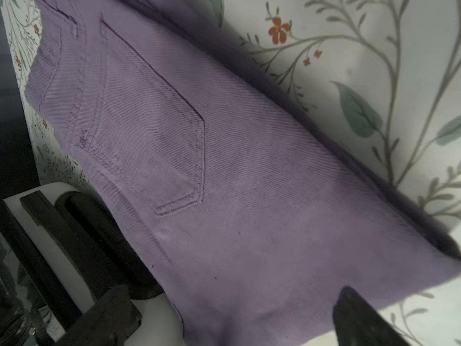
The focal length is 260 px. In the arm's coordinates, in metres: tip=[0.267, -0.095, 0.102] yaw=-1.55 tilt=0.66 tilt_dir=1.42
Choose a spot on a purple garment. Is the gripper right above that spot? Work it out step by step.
Purple garment: pixel (257, 220)
Where the gripper would land: (301, 215)
Error right in the picture ~ -0.031 m
Error up in the picture ~ -0.018 m
Picture right, in the arm's axes = (cos(yaw), sin(yaw)) = (cos(-1.55), sin(-1.55)) = (0.021, -1.000)
Picture up, in the arm's axes = (-sin(yaw), cos(yaw)) = (1.000, 0.021)
Move = error right * picture right + error up * picture up = -0.031 * (0.021, -1.000) + (-0.018) * (1.000, 0.021) = (-0.019, 0.031) m
New position = tip + move = (0.267, -0.095) + (-0.019, 0.031) = (0.248, -0.064) m
Distance to move = sqrt((-0.019)**2 + 0.031**2) = 0.036 m
Lined up (within 0.02 m)? 0.036 >= 0.02, so no
